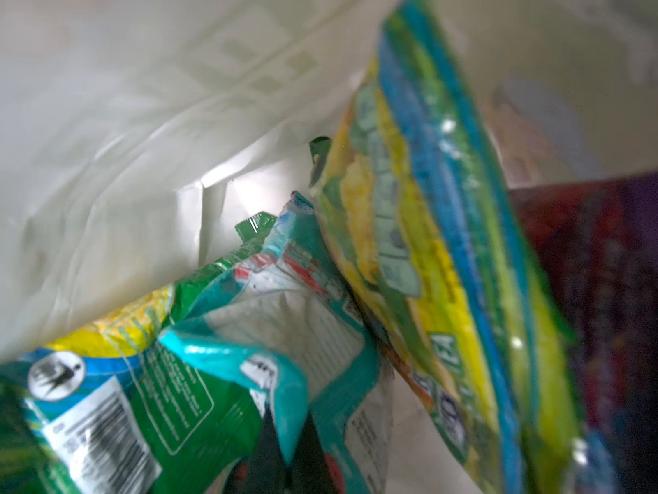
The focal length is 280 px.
Operator: what is the distance from camera to the surface at (233, 188) minus the distance to the surface at (441, 363)
In millimetres, please. Return JSON.
Robot: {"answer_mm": 91}
Operator: Is it the case that the surface at (332, 414) lies farther from the camera than the yellow-and-blue packet @ (425, 257)? Return JSON.
Robot: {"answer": true}
Operator: How far is the surface at (447, 373) from me, looking through this camera? In millimetres, please. Return JSON.
Robot: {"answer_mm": 83}
Operator: From this vantage point, how far off is the surface at (228, 271)? In millimetres, please. Return JSON.
Robot: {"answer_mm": 110}
Operator: Camera-to-surface at (455, 337) range? In millimetres, please. Return JSON.
Robot: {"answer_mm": 73}
Operator: If you measured straight from the surface at (228, 271) to the yellow-and-blue packet @ (425, 257) with a ruler, what would you get? In millimetres, please. Return JSON.
Robot: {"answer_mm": 76}
Operator: How far away from the viewer does the surface at (499, 439) sit? In millimetres, please. Return JSON.
Robot: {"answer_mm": 74}
